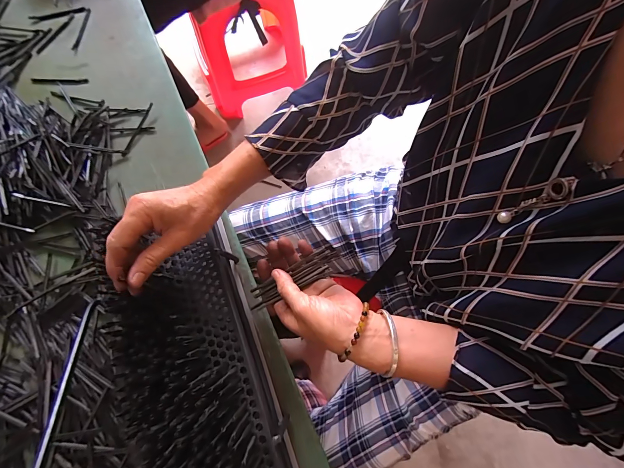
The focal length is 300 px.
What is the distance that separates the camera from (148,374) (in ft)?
0.971

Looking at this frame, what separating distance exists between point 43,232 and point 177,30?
3.349 feet

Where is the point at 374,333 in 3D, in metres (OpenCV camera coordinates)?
(0.061, 0.099, 0.295)

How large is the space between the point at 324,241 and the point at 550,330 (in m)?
0.331

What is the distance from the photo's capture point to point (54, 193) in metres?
0.470

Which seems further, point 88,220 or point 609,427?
point 88,220

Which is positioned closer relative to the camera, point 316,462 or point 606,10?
point 606,10

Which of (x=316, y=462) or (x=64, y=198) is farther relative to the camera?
(x=64, y=198)

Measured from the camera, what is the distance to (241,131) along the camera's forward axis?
122.2cm

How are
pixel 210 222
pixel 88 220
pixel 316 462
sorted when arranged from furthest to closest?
pixel 88 220 → pixel 316 462 → pixel 210 222

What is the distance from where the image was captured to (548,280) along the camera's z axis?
21.8 centimetres

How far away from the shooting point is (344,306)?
0.311 meters

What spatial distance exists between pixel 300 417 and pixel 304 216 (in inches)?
11.72

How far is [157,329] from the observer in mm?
315

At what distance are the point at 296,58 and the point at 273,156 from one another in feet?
3.209

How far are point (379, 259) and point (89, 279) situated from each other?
17.11 inches

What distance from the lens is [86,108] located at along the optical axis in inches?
20.73

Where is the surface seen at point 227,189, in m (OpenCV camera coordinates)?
(-0.088, -0.047, 0.314)

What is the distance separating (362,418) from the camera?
18.41 inches

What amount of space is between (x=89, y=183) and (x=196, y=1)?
643 mm

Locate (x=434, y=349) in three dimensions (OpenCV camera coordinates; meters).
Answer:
(0.117, 0.110, 0.285)

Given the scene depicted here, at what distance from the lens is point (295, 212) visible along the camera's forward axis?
0.523 m

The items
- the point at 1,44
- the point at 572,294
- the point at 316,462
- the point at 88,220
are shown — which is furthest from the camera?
the point at 1,44
